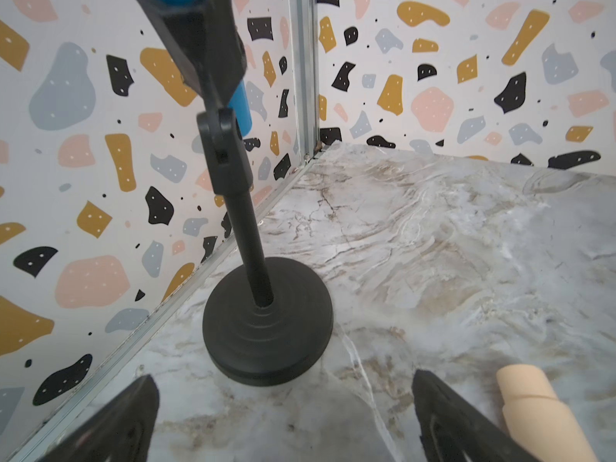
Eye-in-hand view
Question: Estimate depth: point [259, 60].
Answer: 36.1 centimeters

Question: Find the distance between the black microphone stand seen at [267, 324] and the camera.
Answer: 20.4 centimeters

Question: camera to the beige wooden stick seen at [536, 407] distance pls
Answer: 15.6 centimeters

Question: Identify the one closer to the camera: point [309, 414] or point [492, 433].
Answer: Point [492, 433]

Question: What is the range offset of point [69, 341] behind point [229, 365]?
Answer: 2.8 centimeters

Question: Tell me which of point [102, 297] and point [58, 115] sits nearer to the lens.
Answer: Point [58, 115]

Question: So how far is the black microphone stand seen at [267, 324] from the beige wooden stick seen at [536, 407]?
Answer: 17.2 centimeters

